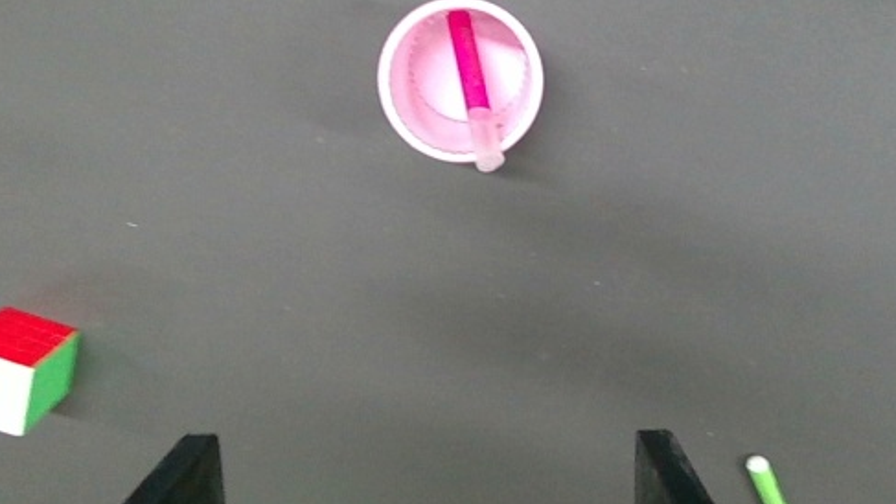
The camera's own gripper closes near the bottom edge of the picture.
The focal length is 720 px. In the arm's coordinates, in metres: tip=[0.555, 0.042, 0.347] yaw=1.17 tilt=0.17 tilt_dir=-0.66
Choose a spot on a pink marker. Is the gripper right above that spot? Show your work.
Pink marker: at (484, 129)
Going straight down, the gripper lands at: (483, 172)
Gap right in the picture: about 0.005 m
Gap up in the picture: about 0.043 m
Picture right, in the arm's axes = (cos(yaw), sin(yaw)) = (cos(1.17), sin(1.17)) = (0.390, 0.921)
Picture up, in the arm's axes = (-sin(yaw), cos(yaw)) = (-0.921, 0.390)
Move = gap right * picture right + gap up * picture up = 0.005 * (0.390, 0.921) + 0.043 * (-0.921, 0.390) = (-0.038, 0.021) m
New position = tip + move = (0.555, 0.042) + (-0.038, 0.021) = (0.517, 0.063) m
Length of the move = sqrt((-0.038)^2 + 0.021^2) = 0.043 m
Lined up (within 0.02 m)? 0.043 >= 0.02, so no
